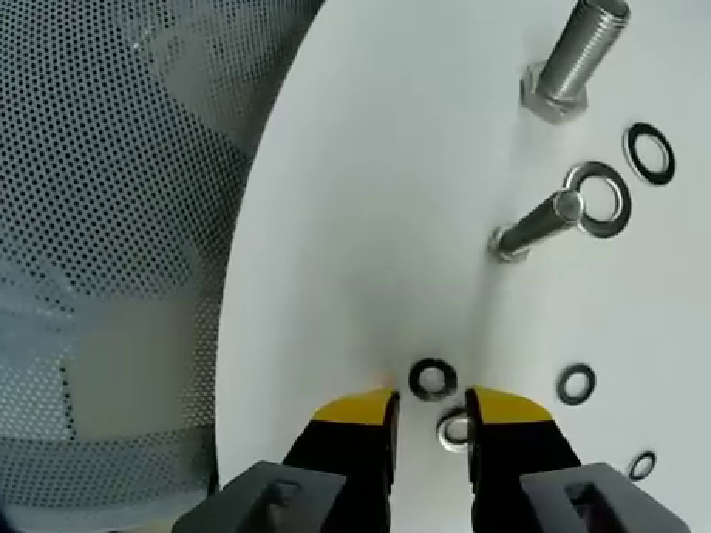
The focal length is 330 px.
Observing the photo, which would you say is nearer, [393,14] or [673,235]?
[673,235]

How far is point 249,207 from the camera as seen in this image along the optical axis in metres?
0.146

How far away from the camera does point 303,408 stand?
0.134 metres

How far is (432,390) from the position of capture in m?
0.124

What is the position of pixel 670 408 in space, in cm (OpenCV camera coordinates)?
(15.5, 8.0, 9.7)

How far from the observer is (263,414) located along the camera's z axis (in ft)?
0.453

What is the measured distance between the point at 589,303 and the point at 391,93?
132 millimetres

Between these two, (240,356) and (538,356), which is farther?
(240,356)

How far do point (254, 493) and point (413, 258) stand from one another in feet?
0.334

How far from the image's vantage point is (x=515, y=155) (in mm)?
124

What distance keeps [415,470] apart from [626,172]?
173 mm

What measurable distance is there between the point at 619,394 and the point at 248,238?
0.187 metres

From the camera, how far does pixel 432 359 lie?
0.410ft

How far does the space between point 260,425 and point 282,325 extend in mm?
52

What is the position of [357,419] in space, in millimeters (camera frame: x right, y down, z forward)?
(-1, 44, 87)

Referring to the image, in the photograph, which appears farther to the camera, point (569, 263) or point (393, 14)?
point (393, 14)

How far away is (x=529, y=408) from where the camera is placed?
0.266 ft

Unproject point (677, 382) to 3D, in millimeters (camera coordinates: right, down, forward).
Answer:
(159, 65, 97)

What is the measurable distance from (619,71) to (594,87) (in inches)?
1.12

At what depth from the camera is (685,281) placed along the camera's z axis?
10.1 cm

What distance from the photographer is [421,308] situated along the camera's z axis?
0.128 meters
